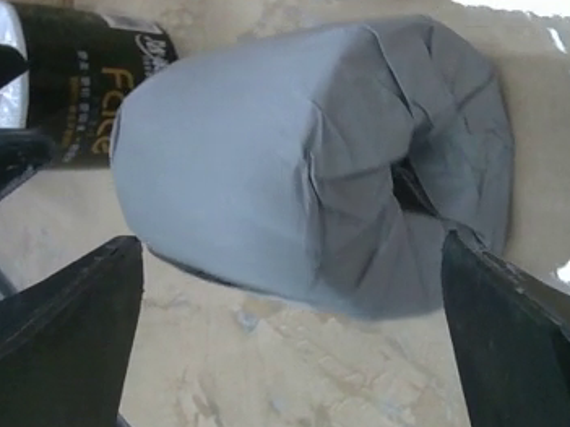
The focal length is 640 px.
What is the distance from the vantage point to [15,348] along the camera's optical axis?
0.084 meters

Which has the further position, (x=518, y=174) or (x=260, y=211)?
(x=518, y=174)

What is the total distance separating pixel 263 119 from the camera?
181 millimetres

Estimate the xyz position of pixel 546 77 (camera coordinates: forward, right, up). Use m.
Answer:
(0.228, 0.096, 0.050)

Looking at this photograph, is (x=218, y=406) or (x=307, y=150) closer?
(x=307, y=150)

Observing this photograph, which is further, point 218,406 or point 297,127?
point 218,406

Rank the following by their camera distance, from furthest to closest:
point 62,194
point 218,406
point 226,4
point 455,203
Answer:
1. point 62,194
2. point 218,406
3. point 226,4
4. point 455,203

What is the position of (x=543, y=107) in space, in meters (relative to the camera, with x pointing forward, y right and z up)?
(0.230, 0.095, 0.039)

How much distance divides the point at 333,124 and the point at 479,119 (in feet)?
0.238

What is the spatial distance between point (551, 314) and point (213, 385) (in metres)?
0.328

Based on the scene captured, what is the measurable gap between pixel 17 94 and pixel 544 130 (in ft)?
0.857

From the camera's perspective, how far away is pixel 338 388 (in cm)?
32.0

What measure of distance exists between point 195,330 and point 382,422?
0.493 feet

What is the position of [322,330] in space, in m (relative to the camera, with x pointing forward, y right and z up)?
(0.326, 0.019, -0.058)

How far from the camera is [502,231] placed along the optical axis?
0.789 feet

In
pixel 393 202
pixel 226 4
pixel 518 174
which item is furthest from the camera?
pixel 226 4

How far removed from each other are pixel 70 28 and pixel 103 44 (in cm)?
2.0

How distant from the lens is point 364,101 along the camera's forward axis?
17.9 cm

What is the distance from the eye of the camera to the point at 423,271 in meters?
0.208

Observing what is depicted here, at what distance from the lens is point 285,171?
17.3 centimetres

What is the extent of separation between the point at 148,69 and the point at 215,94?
19.9cm

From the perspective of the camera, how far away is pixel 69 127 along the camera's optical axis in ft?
1.176

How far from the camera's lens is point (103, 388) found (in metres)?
0.122
